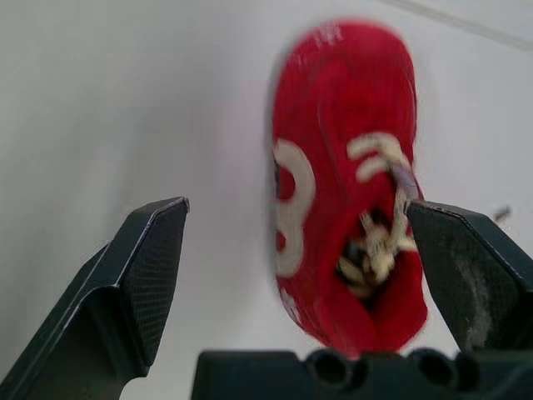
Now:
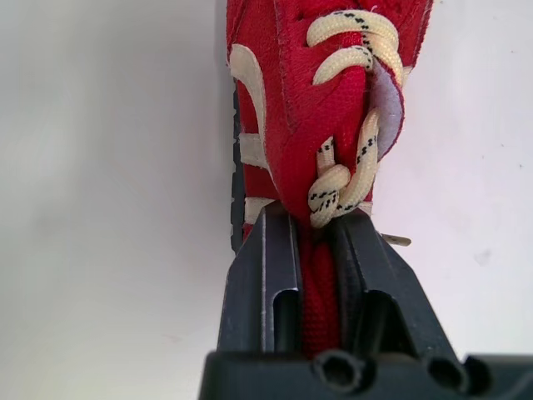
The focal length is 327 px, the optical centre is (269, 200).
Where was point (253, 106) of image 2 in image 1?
[297, 195]
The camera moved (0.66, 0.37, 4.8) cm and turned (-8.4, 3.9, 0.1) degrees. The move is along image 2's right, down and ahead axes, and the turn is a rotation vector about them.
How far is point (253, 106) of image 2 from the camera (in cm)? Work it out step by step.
Same point in image 1: (297, 195)
Lens distortion: small
With the camera's turn undone = (297, 195) rotated by (8.4, -3.9, -0.1) degrees = (275, 147)
Disparity in y = 147 - 106 = 41 px
Pixels from centre = 147 - 200 = -53 px
Depth = (focal length × move down - pixels from centre × move ahead) / disparity = (327 × 0.37 - (-53) × 4.8) / 41 = (120.99 - (-254.4)) / 41 = 375.39 / 41 = 9.2 cm
